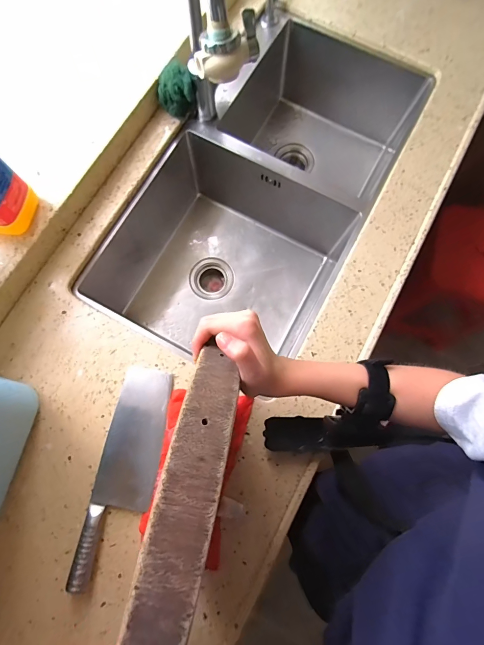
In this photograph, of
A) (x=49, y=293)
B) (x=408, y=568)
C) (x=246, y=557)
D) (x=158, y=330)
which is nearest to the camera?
(x=408, y=568)

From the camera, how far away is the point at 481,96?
0.71m

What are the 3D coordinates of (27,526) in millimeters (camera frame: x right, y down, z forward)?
(-333, 317, 517)

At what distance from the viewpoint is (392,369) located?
345 mm

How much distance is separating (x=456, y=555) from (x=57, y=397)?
567mm

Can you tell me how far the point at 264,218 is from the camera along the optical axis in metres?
0.87

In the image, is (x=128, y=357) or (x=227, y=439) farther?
(x=128, y=357)

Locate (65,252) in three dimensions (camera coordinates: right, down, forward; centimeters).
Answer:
(-32.5, -12.9, 61.4)

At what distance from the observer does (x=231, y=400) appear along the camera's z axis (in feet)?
0.84

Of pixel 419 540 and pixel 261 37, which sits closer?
pixel 419 540

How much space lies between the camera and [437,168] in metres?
0.67

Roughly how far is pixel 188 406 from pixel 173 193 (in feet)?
2.37

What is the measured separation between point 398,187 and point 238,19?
560 mm

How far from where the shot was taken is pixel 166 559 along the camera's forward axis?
20.0 centimetres

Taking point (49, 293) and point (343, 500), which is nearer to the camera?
point (343, 500)

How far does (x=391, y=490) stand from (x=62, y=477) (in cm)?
49.0

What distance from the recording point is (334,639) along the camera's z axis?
0.967 ft

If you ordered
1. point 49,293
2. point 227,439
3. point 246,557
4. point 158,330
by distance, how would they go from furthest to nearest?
1. point 158,330
2. point 49,293
3. point 246,557
4. point 227,439

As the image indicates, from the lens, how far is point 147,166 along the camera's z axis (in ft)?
2.16

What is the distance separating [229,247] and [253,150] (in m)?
0.25

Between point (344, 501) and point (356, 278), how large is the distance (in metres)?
0.37

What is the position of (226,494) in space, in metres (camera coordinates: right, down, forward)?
(-0.025, 0.272, 0.526)

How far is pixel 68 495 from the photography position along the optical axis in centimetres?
52.9
